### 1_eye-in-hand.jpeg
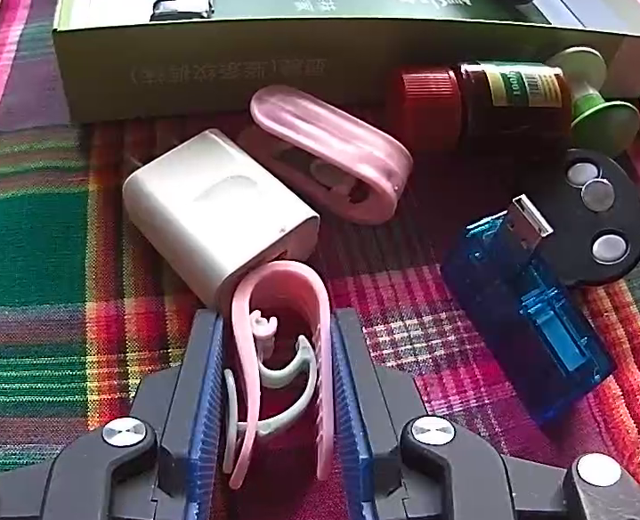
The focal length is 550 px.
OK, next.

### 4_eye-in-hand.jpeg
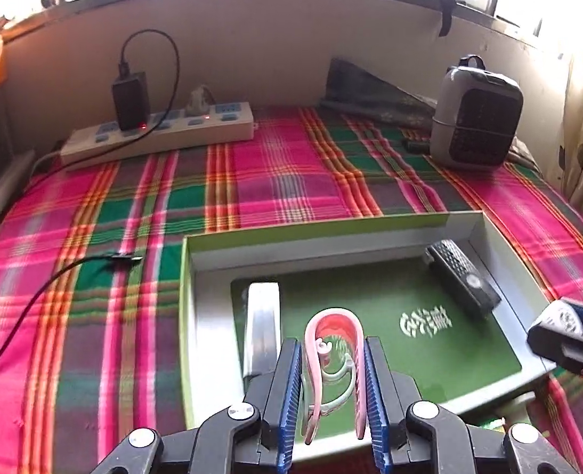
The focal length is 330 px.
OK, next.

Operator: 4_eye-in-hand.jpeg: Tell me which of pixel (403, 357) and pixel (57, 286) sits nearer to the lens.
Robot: Pixel (403, 357).
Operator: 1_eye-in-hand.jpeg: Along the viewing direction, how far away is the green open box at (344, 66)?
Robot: 16.0 cm.
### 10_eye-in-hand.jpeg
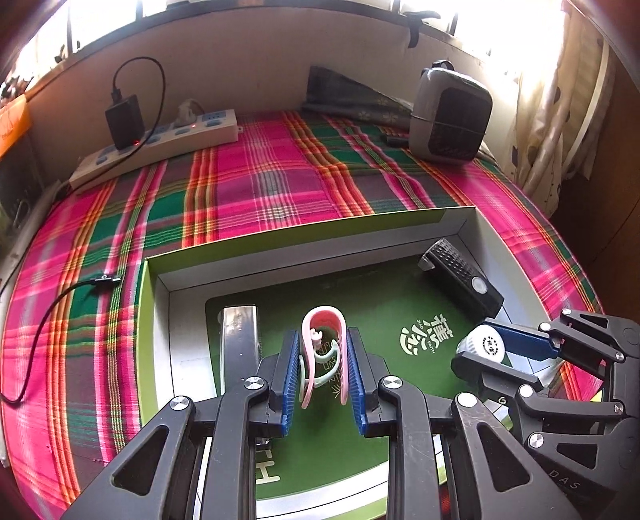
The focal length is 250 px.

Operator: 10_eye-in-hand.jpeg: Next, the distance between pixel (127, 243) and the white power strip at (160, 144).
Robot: 14.8 cm.
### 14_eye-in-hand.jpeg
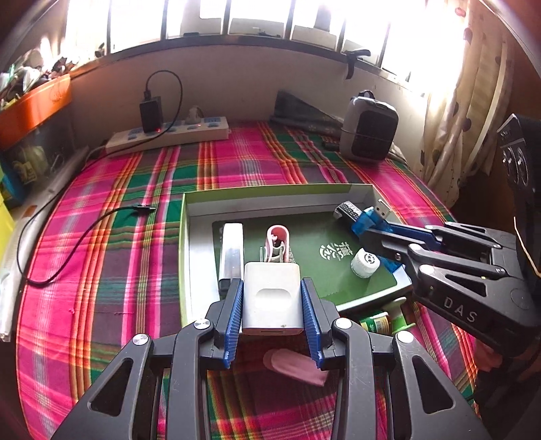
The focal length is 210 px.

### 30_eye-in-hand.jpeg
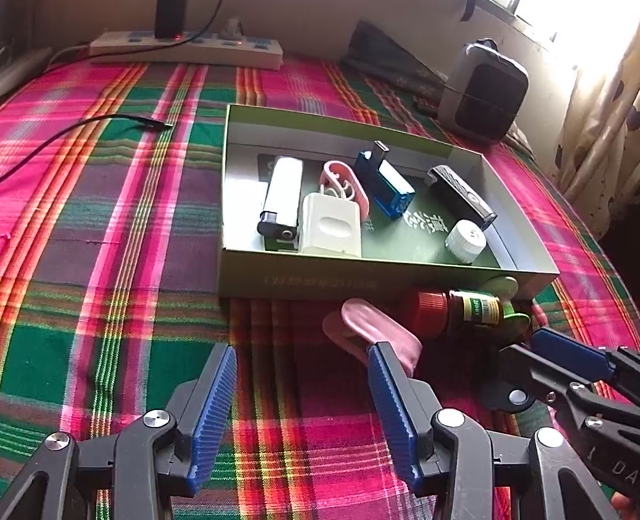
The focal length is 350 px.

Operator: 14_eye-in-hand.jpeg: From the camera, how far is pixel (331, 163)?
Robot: 35.7 cm.
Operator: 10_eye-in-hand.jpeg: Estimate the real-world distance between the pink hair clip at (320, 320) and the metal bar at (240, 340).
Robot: 4.2 cm.
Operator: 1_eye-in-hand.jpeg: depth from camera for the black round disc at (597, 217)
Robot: 14.6 cm.
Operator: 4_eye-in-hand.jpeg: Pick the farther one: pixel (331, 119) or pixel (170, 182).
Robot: Pixel (331, 119).
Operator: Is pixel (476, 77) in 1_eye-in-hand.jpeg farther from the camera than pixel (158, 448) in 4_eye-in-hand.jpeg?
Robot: Yes.
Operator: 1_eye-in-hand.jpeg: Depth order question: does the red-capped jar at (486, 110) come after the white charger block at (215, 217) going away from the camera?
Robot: Yes.
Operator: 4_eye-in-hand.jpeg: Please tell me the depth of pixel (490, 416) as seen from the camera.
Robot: 13.2 cm.
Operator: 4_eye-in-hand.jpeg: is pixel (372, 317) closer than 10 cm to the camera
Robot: No.
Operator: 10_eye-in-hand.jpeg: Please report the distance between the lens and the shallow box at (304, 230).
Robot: 13.7 cm.
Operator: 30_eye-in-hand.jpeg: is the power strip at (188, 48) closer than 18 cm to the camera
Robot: No.
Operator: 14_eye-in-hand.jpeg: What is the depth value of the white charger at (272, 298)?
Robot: 10.6 cm.
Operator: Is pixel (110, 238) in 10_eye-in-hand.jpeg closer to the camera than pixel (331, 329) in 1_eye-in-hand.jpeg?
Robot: No.
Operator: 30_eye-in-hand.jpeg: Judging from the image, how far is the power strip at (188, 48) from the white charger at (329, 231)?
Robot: 33.9 cm.
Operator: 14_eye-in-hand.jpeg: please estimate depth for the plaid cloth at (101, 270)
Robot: 16.3 cm.
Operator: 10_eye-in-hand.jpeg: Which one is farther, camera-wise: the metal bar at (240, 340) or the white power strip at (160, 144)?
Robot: The white power strip.
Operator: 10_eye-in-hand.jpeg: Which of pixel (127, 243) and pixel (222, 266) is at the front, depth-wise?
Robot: Pixel (222, 266).
